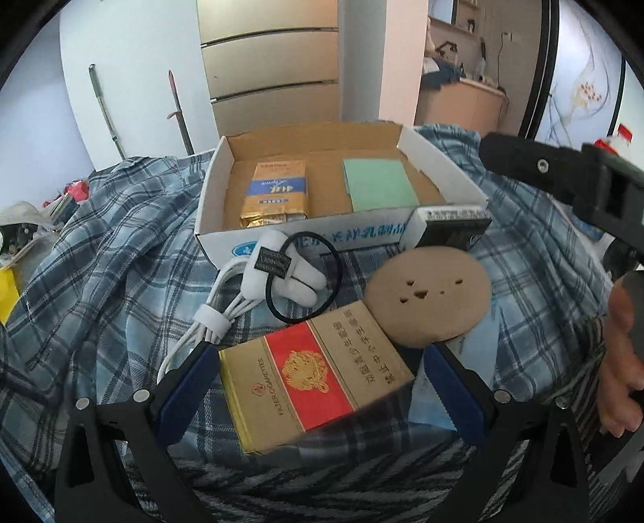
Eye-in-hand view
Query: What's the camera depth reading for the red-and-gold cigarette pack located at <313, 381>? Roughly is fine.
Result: 11cm
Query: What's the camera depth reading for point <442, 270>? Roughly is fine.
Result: 14cm
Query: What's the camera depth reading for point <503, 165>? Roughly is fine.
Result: 8cm
